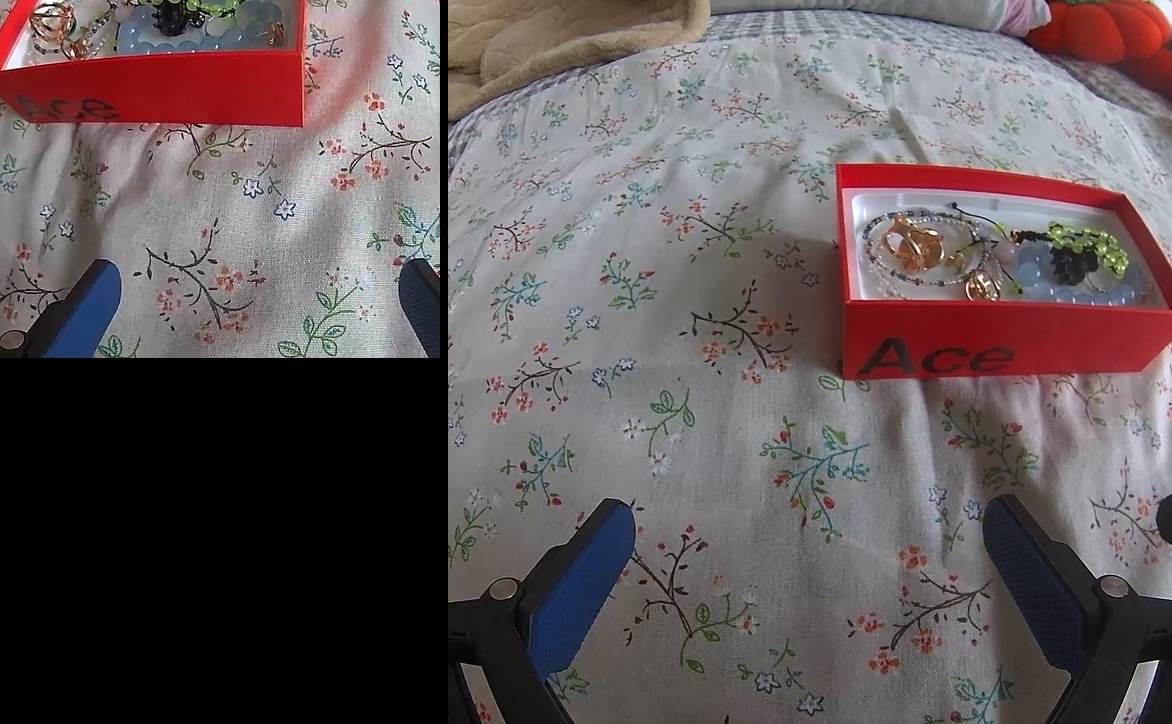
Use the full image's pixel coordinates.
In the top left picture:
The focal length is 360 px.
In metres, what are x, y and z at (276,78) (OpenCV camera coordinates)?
(0.022, -0.040, 0.140)

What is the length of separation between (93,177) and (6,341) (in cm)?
13.0

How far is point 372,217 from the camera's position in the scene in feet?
0.511

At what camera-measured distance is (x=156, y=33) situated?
16.7 centimetres

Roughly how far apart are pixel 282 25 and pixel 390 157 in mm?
83

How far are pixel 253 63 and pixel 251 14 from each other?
4.0 centimetres

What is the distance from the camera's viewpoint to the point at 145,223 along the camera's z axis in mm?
172

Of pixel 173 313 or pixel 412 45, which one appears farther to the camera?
pixel 412 45

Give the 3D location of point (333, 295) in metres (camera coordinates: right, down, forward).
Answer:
(0.048, 0.051, 0.145)

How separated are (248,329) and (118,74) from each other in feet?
0.409

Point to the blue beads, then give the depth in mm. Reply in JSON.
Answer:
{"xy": [179, 37], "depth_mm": 161}

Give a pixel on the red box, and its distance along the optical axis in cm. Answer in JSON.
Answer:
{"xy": [168, 90], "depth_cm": 16.1}

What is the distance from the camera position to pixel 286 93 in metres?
0.150

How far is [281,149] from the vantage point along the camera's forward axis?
17.6cm

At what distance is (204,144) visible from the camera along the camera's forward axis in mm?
184

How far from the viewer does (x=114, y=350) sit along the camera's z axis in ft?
0.481

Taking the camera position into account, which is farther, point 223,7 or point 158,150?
point 158,150

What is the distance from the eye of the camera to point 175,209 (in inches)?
6.78
